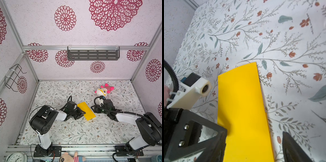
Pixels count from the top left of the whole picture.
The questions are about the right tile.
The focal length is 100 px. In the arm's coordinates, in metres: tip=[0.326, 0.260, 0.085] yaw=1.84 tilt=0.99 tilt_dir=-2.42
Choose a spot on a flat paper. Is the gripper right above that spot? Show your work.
Flat paper: at (243, 103)
Going straight down, the gripper lands at: (277, 132)
Gap right in the image ≈ -0.063 m
Gap up in the image ≈ 0.047 m
Image right, in the arm's axes = (cos(yaw), sin(yaw)) = (cos(1.84), sin(1.84)) = (-0.266, 0.964)
Image up, in the arm's axes = (-sin(yaw), cos(yaw)) = (-0.964, -0.266)
Move = gap right × image right + gap up × image up = -0.063 × (-0.266, 0.964) + 0.047 × (-0.964, -0.266) = (-0.029, -0.073) m
Goal = tip + move = (0.326, 0.260) + (-0.029, -0.073) = (0.297, 0.187) m
Length of the move = √((-0.029)² + (-0.073)²) = 0.079 m
Lined up (within 0.02 m)? 0.079 ≥ 0.02, so no
